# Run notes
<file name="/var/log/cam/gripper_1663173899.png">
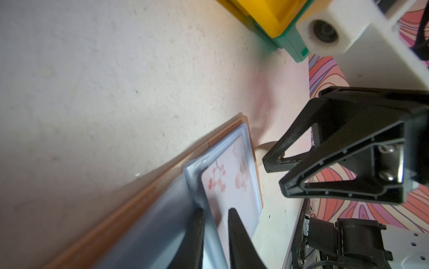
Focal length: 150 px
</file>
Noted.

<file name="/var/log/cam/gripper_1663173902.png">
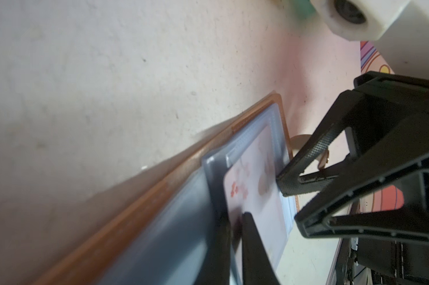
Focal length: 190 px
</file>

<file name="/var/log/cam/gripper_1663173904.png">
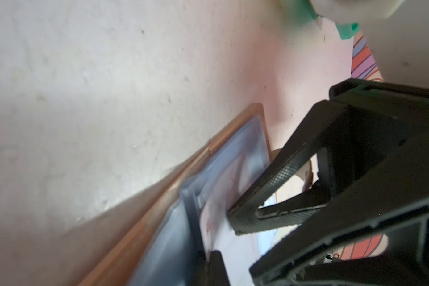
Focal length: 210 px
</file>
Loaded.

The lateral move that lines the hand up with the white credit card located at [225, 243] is 1 centimetre to the right.
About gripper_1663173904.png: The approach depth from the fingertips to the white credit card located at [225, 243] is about 2 centimetres.
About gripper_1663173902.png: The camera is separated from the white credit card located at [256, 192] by 12 centimetres.
